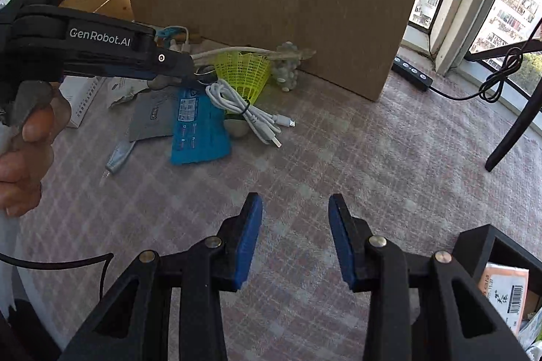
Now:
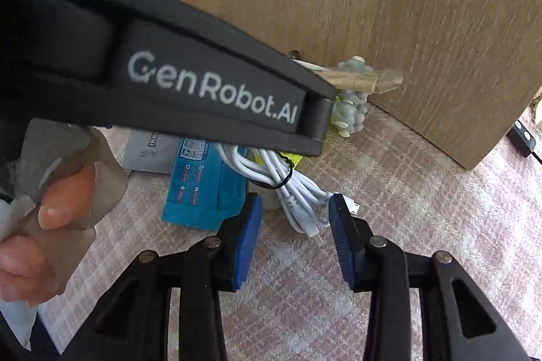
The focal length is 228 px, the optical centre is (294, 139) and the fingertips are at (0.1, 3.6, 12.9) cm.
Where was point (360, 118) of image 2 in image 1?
[293, 77]
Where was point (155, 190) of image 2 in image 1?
[159, 149]
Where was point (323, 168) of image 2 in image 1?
[276, 110]
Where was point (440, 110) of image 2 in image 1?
[345, 66]
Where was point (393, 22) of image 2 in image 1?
[308, 17]
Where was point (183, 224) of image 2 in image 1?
[187, 162]
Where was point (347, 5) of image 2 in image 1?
[278, 9]
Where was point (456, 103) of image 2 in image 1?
[354, 59]
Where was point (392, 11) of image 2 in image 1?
[306, 11]
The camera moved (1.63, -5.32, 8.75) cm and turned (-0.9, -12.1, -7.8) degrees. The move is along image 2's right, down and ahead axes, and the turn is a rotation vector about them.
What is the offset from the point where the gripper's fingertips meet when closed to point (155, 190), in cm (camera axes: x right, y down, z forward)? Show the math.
In image 1: (159, 149)
Lens distortion: large, but it mostly cancels out here
Without the rotation = (159, 149) rotated by (0.9, 12.1, 7.8) degrees = (218, 131)
Shift in x = 218 − 155 = 63 px
Pixels from centre = 218 − 294 = -76 px
Depth = (focal length × move right − pixels from centre × move ahead) / shift = (228 × 1.63 − (-76) × 8.75) / 63 = (371.64 − (-665)) / 63 = 1036.64 / 63 = 16.5 cm
Right of the camera ≈ -11.9 cm
Down from the camera ≈ 4.3 cm
Offset = (right, down, depth) − fingertips = (-11.9, 4.3, 16.5) − (0.1, 3.6, 12.9) = (-12.0, 0.7, 3.6) cm
Between the fingers? no
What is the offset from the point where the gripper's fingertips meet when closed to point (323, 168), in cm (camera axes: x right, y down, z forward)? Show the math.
In image 1: (276, 110)
Lens distortion: small
Without the rotation = (276, 110) rotated by (0.9, 12.1, 7.8) degrees = (329, 107)
Shift in y = 107 − 168 = -61 px
Pixels from centre = 107 − 139 = -32 px
Depth = (focal length × move down − pixels from centre × move ahead) / shift = (228 × (-5.32) − (-32) × 8.75) / (-61) = (-1212.96 − (-280)) / (-61) = -932.96 / (-61) = 15.3 cm
Right of the camera = (x − centre x) × depth / focal length = (323 − 294) × 15.3 / 228 = 1.9 cm
Down from the camera = (y − centre y) × depth / focal length = (168 − 139) × 15.3 / 228 = 1.9 cm
Offset = (right, down, depth) − fingertips = (1.9, 1.9, 15.3) − (0.1, 3.6, 12.9) = (1.8, -1.7, 2.4) cm
Between the fingers? no
